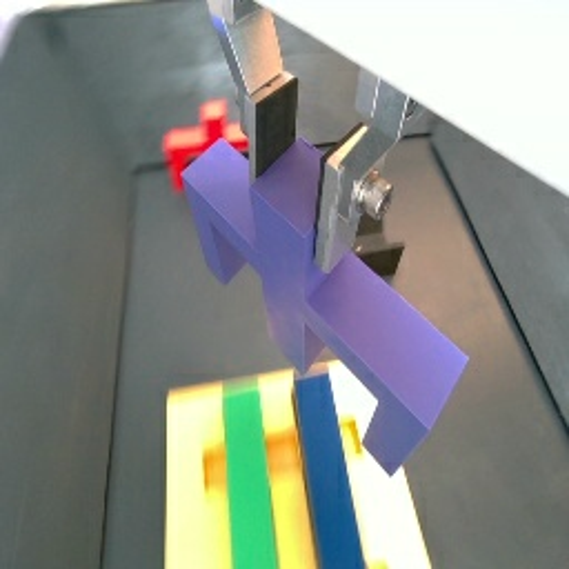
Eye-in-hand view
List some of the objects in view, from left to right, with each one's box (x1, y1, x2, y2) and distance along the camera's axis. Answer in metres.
1. red plastic block: [162, 100, 249, 191], 0.540 m
2. yellow board: [164, 362, 431, 569], 0.314 m
3. green bar: [224, 380, 278, 569], 0.314 m
4. blue bar: [296, 373, 365, 569], 0.319 m

